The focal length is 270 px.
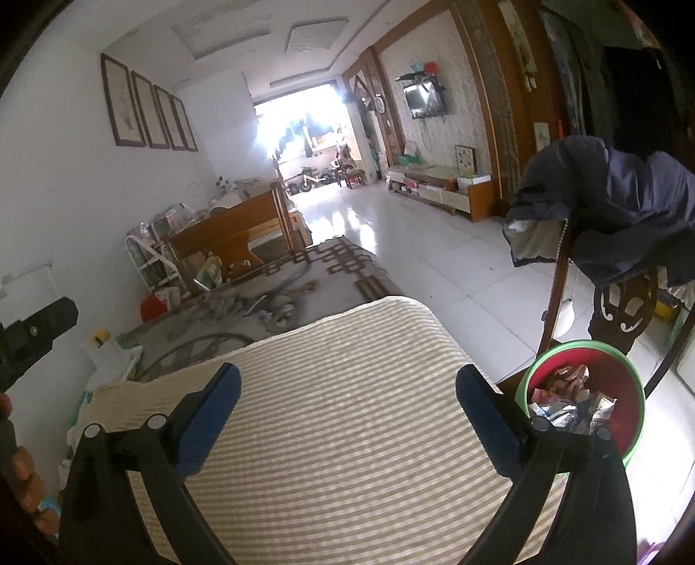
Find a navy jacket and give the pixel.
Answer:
(617, 217)

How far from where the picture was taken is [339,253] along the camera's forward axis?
0.66m

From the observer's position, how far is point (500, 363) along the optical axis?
1.05 meters

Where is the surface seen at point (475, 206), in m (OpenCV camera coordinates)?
(1.200, -0.810, 2.226)

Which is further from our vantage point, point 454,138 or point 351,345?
point 454,138

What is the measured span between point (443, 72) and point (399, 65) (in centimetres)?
88.8

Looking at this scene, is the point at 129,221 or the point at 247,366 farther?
the point at 129,221

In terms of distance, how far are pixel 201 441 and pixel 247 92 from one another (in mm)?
3846

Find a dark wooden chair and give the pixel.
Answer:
(621, 313)

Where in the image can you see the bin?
[632,378]

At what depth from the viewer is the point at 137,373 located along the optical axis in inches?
18.68

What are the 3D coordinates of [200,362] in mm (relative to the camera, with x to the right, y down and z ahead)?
(-285, 136, 449)

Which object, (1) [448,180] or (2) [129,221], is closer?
(2) [129,221]

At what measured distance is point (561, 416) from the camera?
0.27 m

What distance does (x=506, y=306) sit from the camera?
1.33 m

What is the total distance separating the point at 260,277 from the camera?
682mm

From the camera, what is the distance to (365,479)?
0.712 ft

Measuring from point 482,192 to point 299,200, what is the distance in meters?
3.47

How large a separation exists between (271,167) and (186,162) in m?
1.44

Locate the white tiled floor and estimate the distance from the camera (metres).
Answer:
(426,244), 2.194 metres

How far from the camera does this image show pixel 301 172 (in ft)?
16.10
